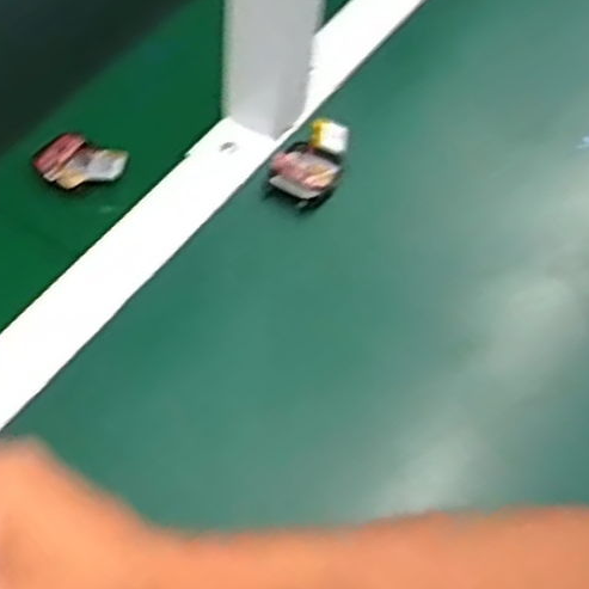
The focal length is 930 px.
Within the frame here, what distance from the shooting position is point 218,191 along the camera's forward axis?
569mm

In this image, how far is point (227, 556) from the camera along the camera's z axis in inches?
14.39

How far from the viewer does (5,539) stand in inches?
13.63

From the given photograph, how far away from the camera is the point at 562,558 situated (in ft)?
1.189

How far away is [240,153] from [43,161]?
0.404ft

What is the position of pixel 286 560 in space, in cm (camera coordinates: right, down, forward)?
(-0.5, 10.1, 36.8)

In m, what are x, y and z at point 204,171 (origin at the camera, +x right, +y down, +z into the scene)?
(-0.056, -0.077, 0.578)

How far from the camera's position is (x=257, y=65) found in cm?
55.1

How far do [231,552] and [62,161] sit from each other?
0.295 metres

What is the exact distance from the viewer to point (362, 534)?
0.388 m

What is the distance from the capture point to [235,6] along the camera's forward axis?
526mm

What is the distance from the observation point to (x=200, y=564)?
1.183 feet

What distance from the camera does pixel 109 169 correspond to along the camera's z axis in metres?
0.551

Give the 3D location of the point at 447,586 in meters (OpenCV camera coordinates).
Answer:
(0.054, 0.106, 0.364)
